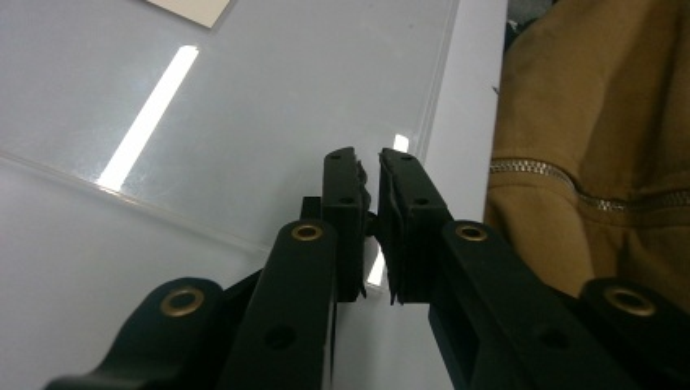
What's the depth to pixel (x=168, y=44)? Approximately 12.2 cm.
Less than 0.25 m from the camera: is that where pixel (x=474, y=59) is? Yes.
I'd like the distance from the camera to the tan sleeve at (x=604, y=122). Approximately 20.3 cm.
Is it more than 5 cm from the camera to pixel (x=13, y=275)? Yes.
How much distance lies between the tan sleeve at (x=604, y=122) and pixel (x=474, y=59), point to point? My estimate is 10.3 cm.
